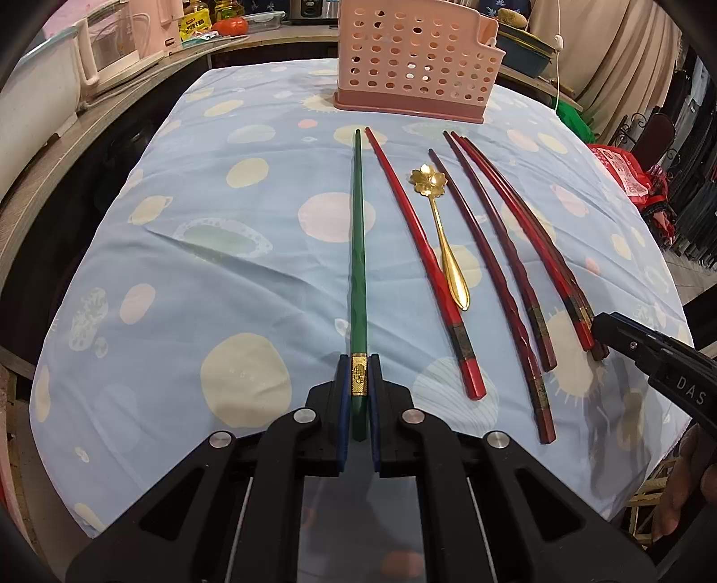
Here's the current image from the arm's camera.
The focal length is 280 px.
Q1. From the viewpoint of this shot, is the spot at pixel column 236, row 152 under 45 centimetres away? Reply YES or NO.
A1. YES.

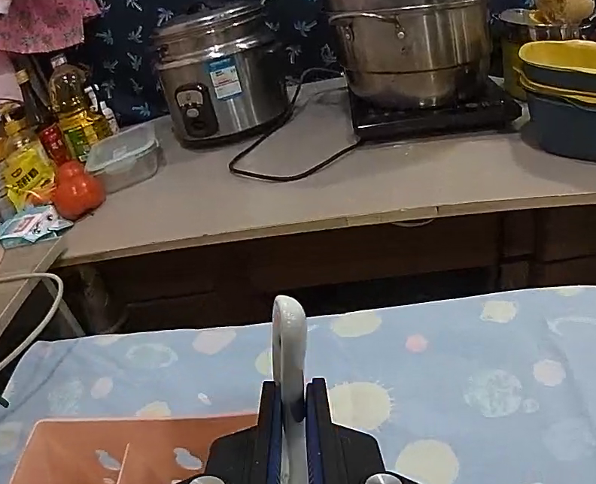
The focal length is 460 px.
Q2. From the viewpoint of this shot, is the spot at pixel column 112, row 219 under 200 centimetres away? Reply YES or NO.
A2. YES.

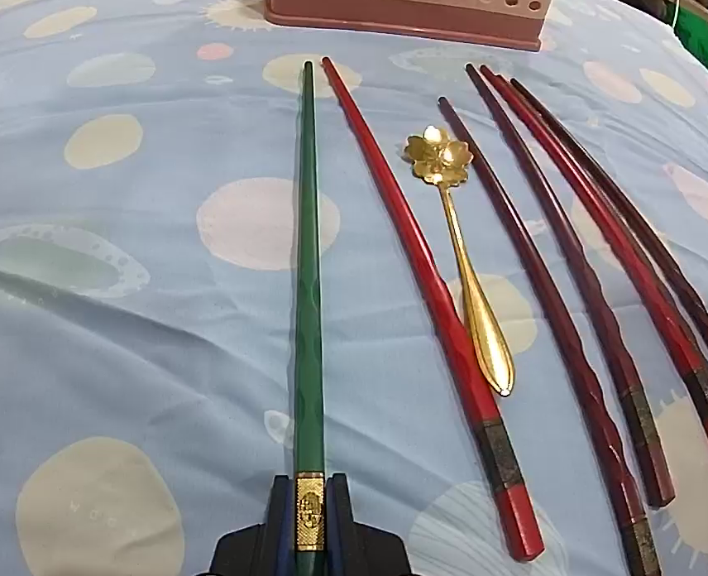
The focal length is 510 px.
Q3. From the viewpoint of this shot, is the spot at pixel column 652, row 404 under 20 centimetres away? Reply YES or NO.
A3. YES.

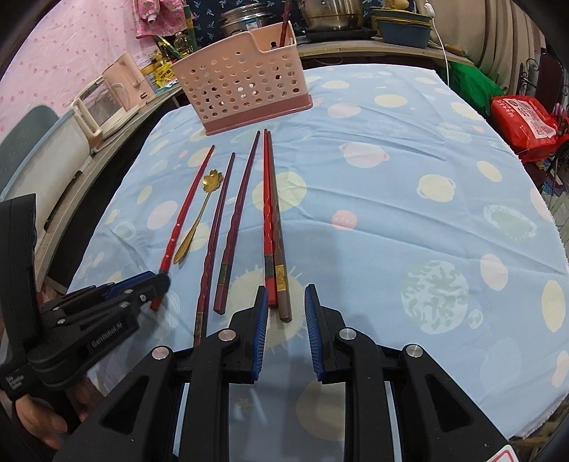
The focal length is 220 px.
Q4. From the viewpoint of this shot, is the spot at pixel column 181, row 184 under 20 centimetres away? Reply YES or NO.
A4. NO.

